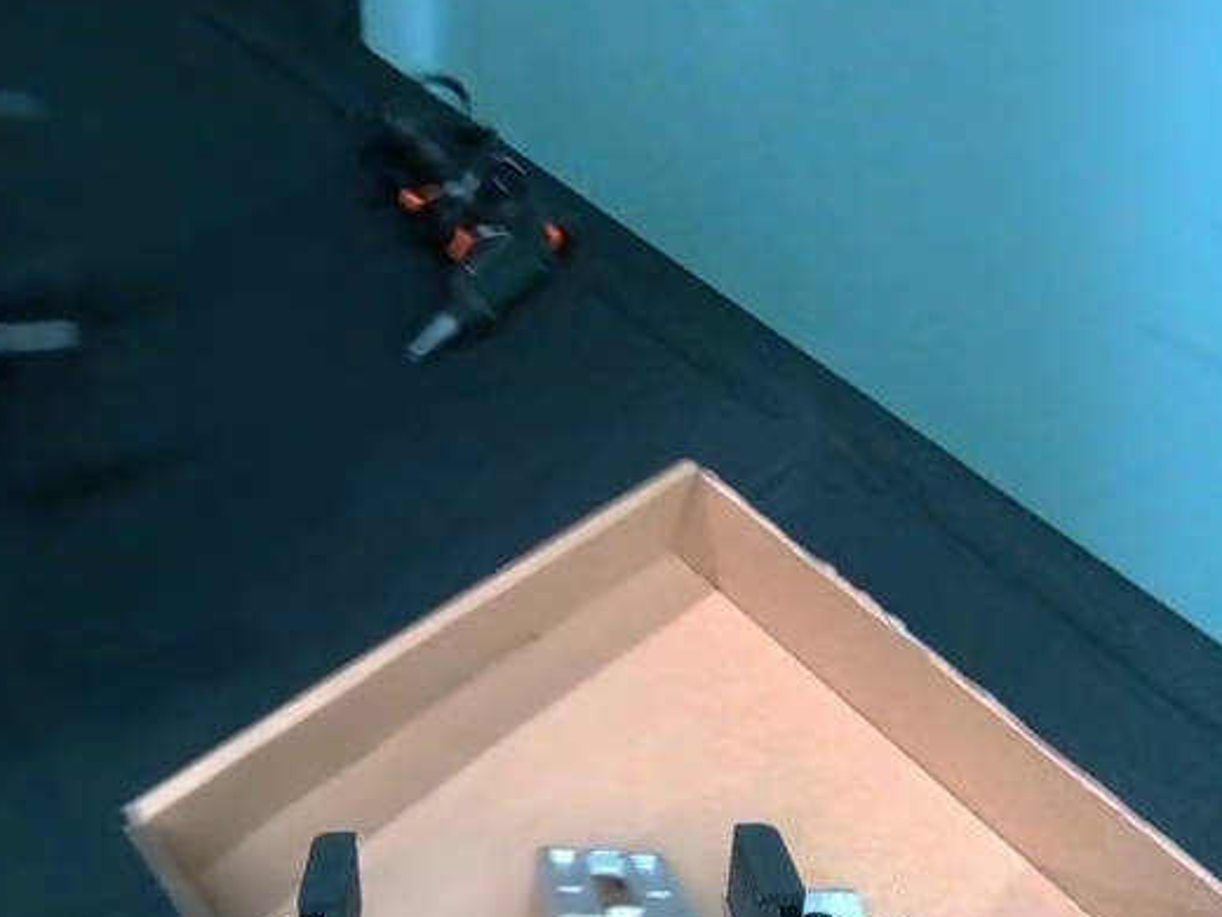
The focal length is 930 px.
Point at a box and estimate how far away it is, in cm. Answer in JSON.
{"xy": [668, 678], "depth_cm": 29.6}
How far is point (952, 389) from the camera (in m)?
0.66
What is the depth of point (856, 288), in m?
0.68
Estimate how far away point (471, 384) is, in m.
0.38
